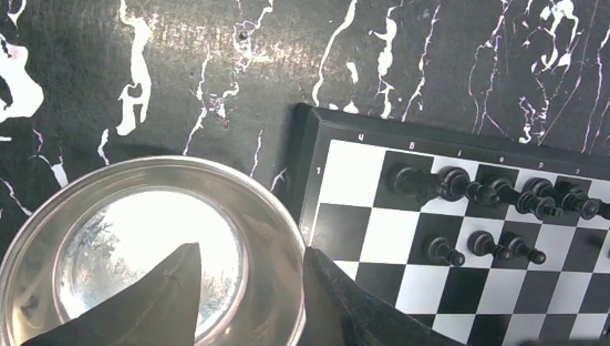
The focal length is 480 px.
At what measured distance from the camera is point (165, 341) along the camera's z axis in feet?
0.285

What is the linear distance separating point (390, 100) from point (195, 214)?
12.3 centimetres

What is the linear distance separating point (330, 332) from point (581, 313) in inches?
13.21

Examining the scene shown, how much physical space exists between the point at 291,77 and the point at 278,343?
0.134 m

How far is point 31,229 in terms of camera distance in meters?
0.175

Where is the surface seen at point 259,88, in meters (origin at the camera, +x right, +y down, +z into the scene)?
(-0.023, -0.042, 0.241)

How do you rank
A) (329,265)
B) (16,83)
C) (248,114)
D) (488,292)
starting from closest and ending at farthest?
(329,265), (16,83), (248,114), (488,292)

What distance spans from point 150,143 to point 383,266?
0.477 feet

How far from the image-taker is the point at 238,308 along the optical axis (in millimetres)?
250

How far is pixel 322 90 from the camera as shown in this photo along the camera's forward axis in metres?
0.255

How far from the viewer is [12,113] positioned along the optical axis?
0.649ft

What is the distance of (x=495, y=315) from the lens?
32.2 centimetres

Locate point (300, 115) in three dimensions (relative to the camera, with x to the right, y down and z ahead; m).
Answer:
(-0.003, -0.029, 0.251)

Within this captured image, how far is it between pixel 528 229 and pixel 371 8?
0.557 feet

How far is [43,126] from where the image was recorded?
0.670 ft

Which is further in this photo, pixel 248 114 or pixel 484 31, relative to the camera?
pixel 484 31

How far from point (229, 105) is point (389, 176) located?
93mm

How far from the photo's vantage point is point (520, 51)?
30.0 cm

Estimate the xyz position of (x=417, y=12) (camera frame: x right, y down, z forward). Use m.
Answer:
(0.059, -0.085, 0.267)

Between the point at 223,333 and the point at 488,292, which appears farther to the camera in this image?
the point at 488,292

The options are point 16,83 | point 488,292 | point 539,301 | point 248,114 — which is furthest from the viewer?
point 539,301

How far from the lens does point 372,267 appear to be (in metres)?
0.273

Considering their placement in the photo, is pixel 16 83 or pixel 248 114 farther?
pixel 248 114
